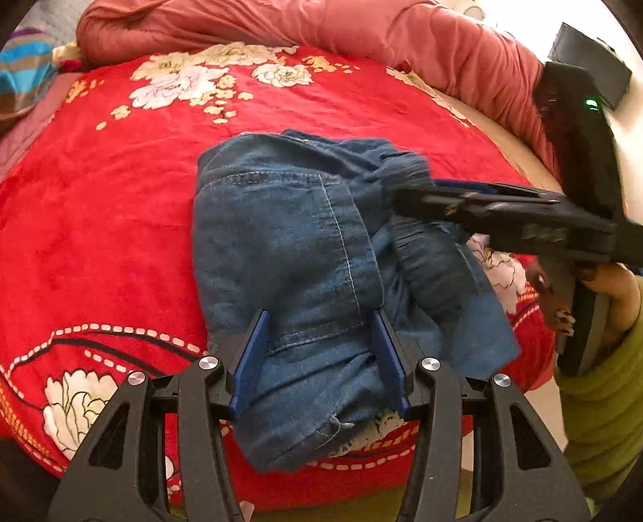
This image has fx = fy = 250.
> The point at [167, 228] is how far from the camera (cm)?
15.1 cm
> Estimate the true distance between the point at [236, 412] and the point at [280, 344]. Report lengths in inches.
1.7 in
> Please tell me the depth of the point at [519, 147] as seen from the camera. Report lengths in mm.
487 mm
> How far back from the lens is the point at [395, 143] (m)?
0.280 m
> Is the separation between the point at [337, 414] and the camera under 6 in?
Yes
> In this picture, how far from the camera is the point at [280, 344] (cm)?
10.4 cm
